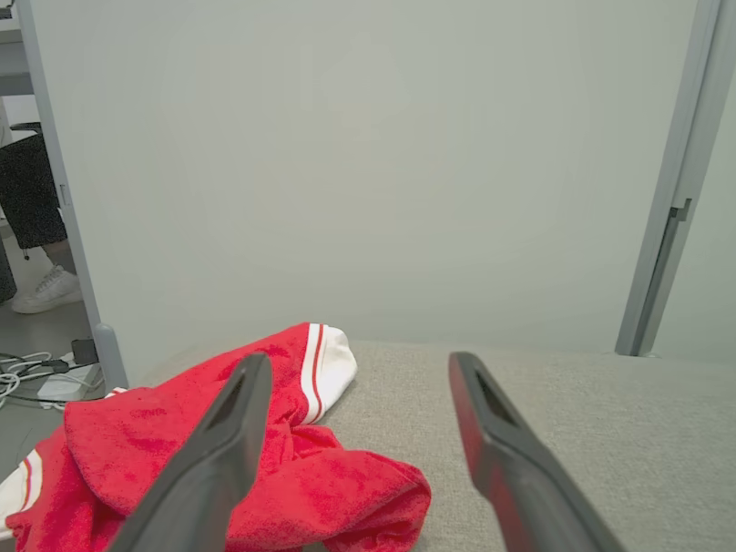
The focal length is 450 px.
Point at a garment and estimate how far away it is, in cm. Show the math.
Location: (20, 178)
Endpoints: (11, 143), (36, 245)
Size in pixels = √((36 - 11)² + (245 - 143)²) = 105 px
Actual size ≈ 30.5 cm
Depth = focal length × actual size / size in pixels = 450 × 30.5 / 105 = 130.7 cm
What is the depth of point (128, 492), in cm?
22.1
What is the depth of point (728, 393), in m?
0.40
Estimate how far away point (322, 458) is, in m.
0.25
